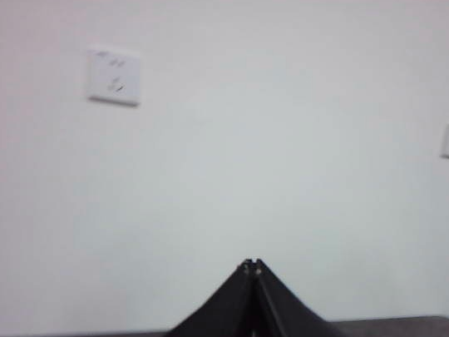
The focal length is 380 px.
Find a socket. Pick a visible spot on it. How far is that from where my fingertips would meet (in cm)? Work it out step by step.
Where the fingertips would meet: pixel (252, 272), depth ≈ 13.3 cm
Socket: pixel (114, 76), depth ≈ 71.1 cm
Forward = object depth - fingertip depth = 71.1 - 13.3 = 57.8 cm
Right of the fingertips ≈ -25.9 cm
Down from the fingertips ≈ -25.1 cm
Straight-line distance = √(forward² + right² + down²) = √(57.8² + (-25.9)² + (-25.1)²) = 68.1 cm
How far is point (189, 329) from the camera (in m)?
0.085
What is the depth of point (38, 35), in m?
0.657
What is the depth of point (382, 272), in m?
1.021
